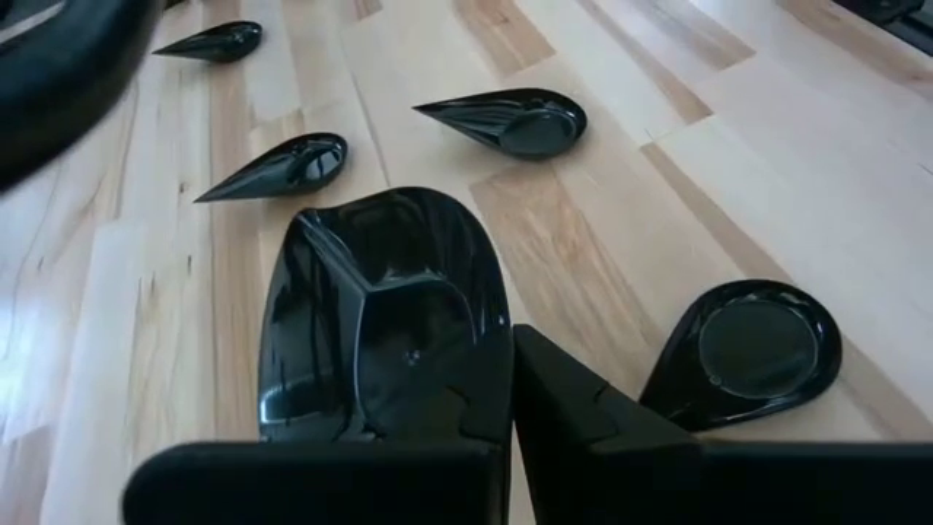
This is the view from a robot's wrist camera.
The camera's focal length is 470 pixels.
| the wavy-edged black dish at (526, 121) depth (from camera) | 27 cm |
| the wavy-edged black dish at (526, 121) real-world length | 8 cm |
